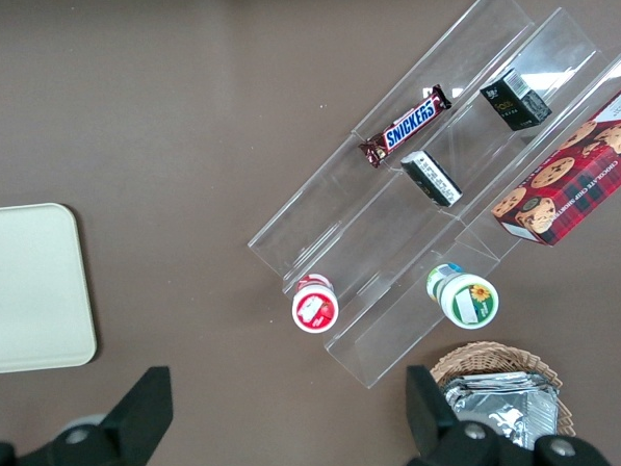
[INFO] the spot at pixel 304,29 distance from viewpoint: 23 in.
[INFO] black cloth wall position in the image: Not in frame.
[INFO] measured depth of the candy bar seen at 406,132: 20 in.
